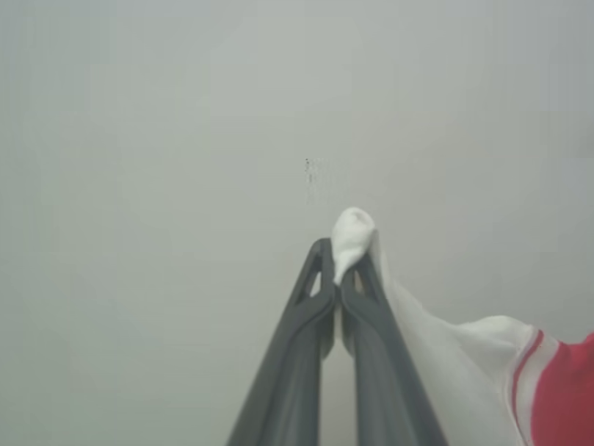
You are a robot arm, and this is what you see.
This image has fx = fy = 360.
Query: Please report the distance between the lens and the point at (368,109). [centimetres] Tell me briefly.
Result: The point at (368,109) is at a depth of 49.6 centimetres.
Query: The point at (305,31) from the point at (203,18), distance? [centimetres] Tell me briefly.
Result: The distance from the point at (305,31) to the point at (203,18) is 13.6 centimetres.
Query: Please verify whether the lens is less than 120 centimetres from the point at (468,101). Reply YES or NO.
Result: YES
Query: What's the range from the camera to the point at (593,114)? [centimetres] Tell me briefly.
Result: The camera sees the point at (593,114) at a depth of 49.1 centimetres.
